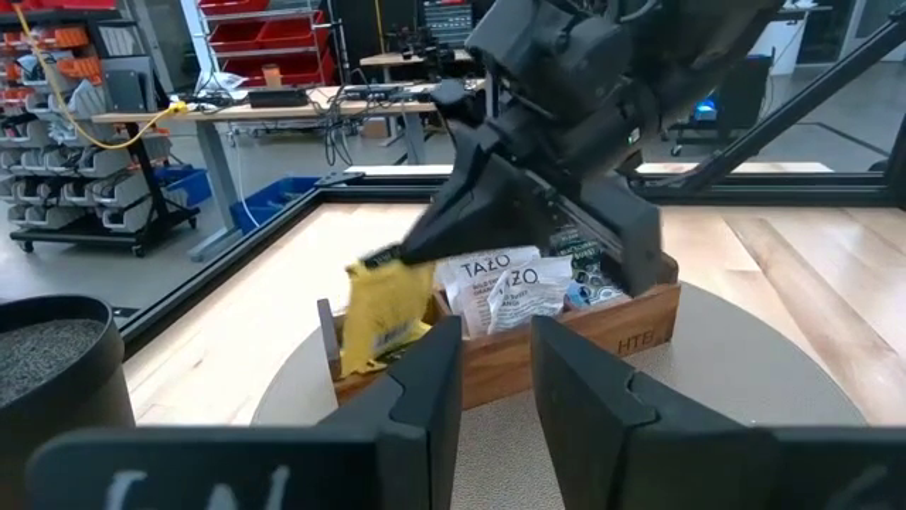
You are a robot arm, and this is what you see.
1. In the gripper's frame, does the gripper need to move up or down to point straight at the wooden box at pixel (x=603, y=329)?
Down.
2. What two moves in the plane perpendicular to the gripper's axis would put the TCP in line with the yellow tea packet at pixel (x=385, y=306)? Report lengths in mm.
Left by 50mm / down by 57mm.
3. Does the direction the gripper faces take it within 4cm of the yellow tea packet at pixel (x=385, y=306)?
No.
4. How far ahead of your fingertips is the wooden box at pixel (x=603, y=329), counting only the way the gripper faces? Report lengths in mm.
180mm.
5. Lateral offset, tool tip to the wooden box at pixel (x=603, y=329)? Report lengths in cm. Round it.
Right by 9cm.
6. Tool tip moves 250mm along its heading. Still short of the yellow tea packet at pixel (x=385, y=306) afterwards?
No.
